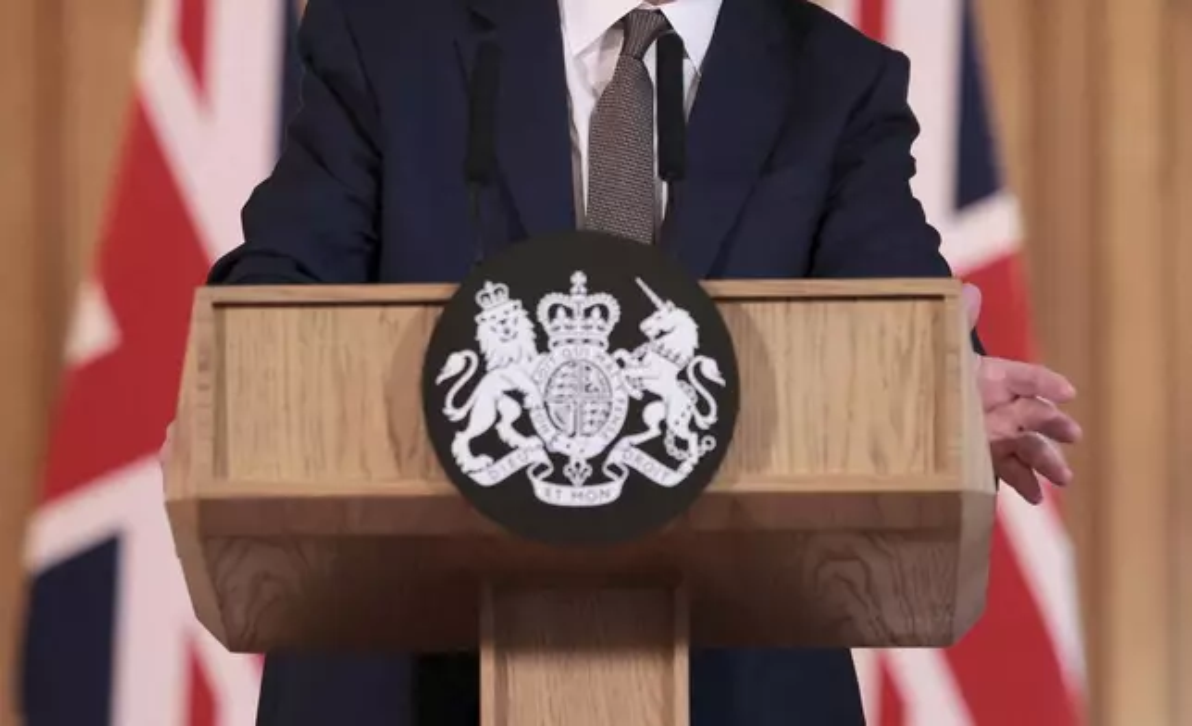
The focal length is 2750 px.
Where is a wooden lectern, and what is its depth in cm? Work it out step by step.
Pixel: (583, 619)
Endpoints: (173, 502), (994, 491)
Size in the image = √((994 - 173)² + (502 - 491)²) = 821 px
True size ≈ 65.5 cm
Depth = focal length · true size / size in the image = 2750 · 65.5 / 821 = 219.4 cm
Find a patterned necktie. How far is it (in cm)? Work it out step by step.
Pixel: (626, 139)
Endpoints: (617, 234), (637, 10)
Size in the image = √((637 - 617)² + (234 - 10)²) = 225 px
True size ≈ 23.5 cm
Depth = focal length · true size / size in the image = 2750 · 23.5 / 225 = 287.2 cm
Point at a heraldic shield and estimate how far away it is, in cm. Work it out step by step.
Pixel: (582, 388)
Endpoints: (430, 343), (730, 436)
Size in the image = √((730 - 430)² + (436 - 343)²) = 314 px
True size ≈ 24.5 cm
Depth = focal length · true size / size in the image = 2750 · 24.5 / 314 = 214.6 cm
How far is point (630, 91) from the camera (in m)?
2.916
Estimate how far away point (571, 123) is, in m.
3.026
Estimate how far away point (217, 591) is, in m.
2.300
